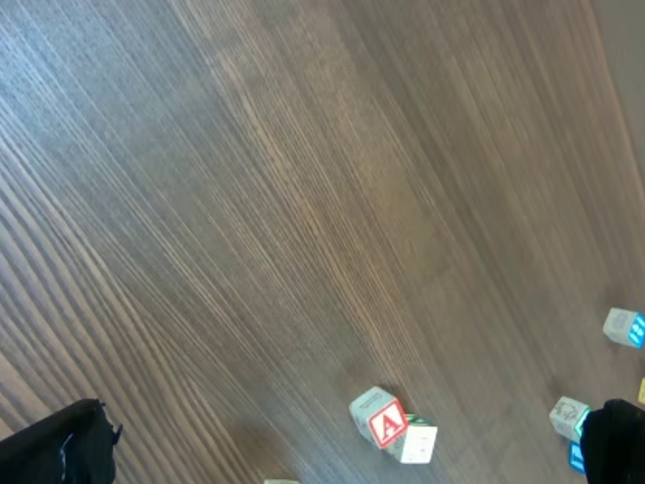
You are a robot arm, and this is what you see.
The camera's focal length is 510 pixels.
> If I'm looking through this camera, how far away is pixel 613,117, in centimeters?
Pixel 613,117 is at a depth of 50.3 cm.
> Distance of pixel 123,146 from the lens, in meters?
In camera coordinates, pixel 123,146 has a depth of 0.310 m.
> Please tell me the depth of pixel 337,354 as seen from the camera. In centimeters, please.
The camera sees pixel 337,354 at a depth of 38.4 cm.
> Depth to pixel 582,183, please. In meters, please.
In this image, the depth of pixel 582,183 is roughly 0.490 m.
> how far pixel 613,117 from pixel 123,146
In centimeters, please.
Taking depth into account, pixel 613,117 and pixel 123,146 are 46.9 cm apart.
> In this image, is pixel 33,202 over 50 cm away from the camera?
no
